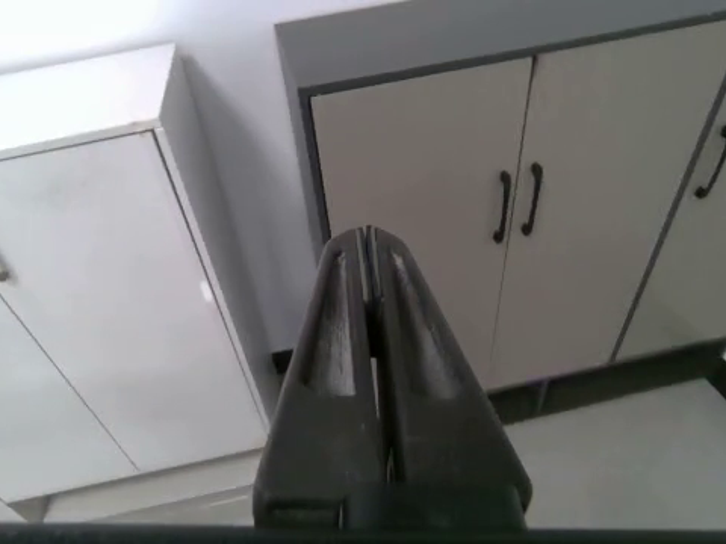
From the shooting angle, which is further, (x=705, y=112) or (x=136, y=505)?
(x=136, y=505)

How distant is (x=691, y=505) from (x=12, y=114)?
1.47 m

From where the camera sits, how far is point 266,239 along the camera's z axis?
114.4 centimetres

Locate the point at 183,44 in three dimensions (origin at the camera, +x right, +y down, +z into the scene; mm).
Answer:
(-298, -378, 808)

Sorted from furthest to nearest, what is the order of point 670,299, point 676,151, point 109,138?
point 670,299, point 676,151, point 109,138

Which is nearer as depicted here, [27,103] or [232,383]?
[27,103]

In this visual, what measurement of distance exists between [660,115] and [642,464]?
82.1 centimetres

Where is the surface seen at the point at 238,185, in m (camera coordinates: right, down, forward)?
(-0.260, -0.180, 1.021)

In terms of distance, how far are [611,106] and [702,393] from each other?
0.93 metres

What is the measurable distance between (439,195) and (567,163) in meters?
0.21

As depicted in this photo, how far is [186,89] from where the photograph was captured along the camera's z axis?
32.33 inches

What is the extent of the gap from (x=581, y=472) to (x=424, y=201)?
2.641 ft

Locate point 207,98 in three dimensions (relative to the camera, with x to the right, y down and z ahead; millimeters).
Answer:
(-279, -312, 880)

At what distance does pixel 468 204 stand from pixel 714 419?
953 millimetres

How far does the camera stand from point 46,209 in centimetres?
62.1

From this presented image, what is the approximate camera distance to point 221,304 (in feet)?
2.68

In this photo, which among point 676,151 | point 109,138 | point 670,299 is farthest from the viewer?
point 670,299

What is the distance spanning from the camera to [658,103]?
750 millimetres

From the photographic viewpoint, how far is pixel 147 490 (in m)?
1.10

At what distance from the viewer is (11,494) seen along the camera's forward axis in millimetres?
1093

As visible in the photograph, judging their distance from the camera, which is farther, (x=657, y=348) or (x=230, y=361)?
(x=657, y=348)

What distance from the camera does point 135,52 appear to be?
2.556 ft

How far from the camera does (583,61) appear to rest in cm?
66.9
